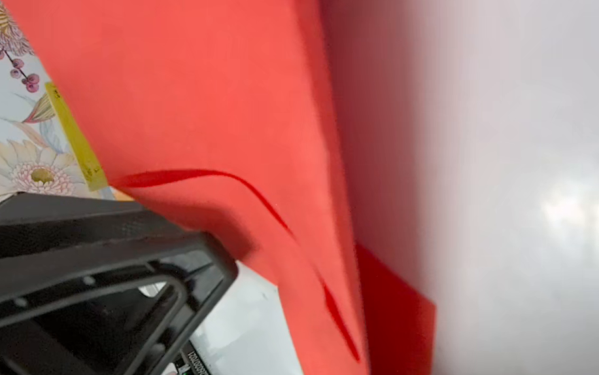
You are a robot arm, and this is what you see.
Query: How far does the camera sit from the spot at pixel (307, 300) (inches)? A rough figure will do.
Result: 4 in.
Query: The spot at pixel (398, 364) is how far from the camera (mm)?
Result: 83 mm.
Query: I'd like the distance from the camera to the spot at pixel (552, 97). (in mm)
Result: 37 mm.
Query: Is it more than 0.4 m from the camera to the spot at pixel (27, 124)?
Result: Yes.
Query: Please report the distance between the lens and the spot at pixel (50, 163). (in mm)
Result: 606 mm.
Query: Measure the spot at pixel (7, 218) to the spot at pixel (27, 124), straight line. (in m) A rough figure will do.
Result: 0.51 m.
